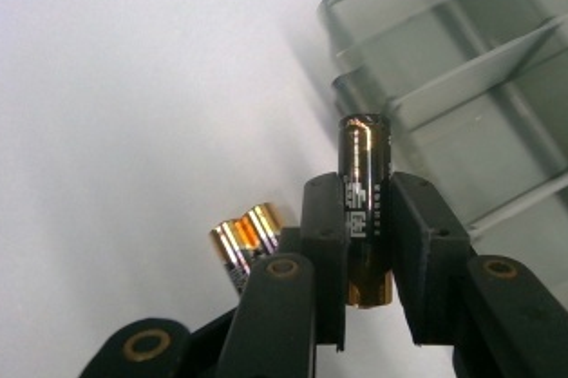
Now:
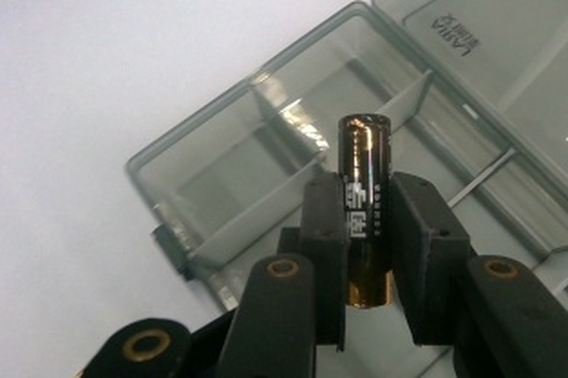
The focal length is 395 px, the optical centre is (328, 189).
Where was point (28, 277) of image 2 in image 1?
[167, 118]
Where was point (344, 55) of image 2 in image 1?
out of view
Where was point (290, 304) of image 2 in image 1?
on the gripper
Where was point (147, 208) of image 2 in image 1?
[303, 69]
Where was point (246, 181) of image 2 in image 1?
[419, 58]
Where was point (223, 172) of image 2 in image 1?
[394, 44]
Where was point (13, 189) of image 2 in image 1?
[159, 24]
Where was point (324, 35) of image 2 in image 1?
out of view
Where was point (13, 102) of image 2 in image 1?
out of view
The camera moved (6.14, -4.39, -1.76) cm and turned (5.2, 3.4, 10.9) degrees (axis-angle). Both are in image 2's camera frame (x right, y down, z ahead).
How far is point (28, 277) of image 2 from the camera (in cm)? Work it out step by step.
Same point in image 1: (167, 118)
Lens distortion: small
Without the rotation = (167, 118) rotated by (-5.2, -3.4, -10.9) degrees = (133, 187)
Disparity in x = 133 - 28 = 105 px
Pixels from centre = 133 - 328 = -195 px
Depth = (focal length * move right - pixels from centre * move ahead) / disparity = (395 * 6.14 - (-195) * (-1.76)) / 105 = (2425.3 - 343.2) / 105 = 2082.1 / 105 = 19.8 cm
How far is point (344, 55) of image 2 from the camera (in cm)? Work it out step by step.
Same point in image 1: out of view, so can't triangulate
Depth ~ 21.9 cm
